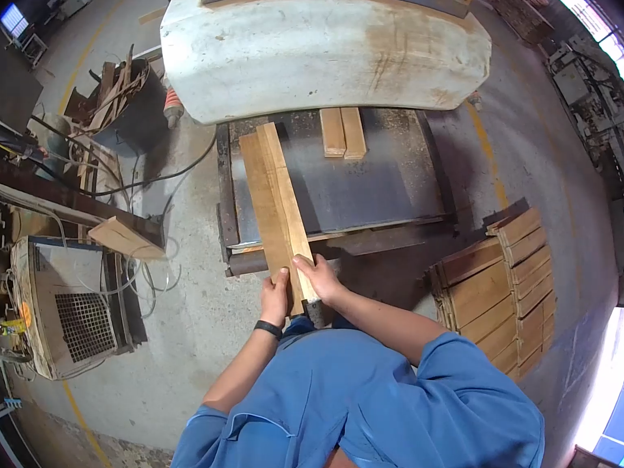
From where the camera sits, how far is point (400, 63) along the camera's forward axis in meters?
0.427

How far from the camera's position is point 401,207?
686mm

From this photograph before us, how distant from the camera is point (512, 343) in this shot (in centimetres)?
110.7

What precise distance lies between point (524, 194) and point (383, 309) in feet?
7.843

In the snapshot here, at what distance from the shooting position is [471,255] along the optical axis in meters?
1.203

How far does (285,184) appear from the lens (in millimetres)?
586

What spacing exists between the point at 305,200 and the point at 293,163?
11.1 cm

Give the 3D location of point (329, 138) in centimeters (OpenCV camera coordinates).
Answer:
(4.6, -25.9, 64.4)

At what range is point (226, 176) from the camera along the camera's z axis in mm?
637

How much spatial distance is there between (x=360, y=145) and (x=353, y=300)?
416mm

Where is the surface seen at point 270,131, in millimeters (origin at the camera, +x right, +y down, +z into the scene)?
(-111, -276, 626)

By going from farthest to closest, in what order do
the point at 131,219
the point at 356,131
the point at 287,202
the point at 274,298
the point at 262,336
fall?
the point at 131,219, the point at 356,131, the point at 287,202, the point at 274,298, the point at 262,336

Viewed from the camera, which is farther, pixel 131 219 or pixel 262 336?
pixel 131 219

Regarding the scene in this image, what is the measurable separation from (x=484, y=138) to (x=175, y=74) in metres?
2.398

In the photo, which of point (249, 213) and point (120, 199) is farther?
point (120, 199)

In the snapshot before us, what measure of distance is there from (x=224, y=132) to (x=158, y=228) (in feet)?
3.544

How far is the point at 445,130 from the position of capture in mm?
1750

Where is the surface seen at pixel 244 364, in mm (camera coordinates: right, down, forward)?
(-127, 241, 408)

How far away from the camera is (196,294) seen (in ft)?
4.578

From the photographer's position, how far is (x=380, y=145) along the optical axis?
711 mm

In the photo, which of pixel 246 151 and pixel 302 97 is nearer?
pixel 302 97

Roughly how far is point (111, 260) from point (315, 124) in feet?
4.591

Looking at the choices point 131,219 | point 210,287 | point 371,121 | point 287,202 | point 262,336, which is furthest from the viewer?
point 210,287
